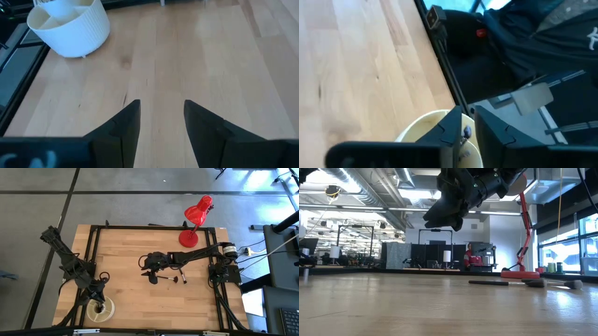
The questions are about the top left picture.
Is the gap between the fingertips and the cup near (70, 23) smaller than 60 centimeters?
Yep.
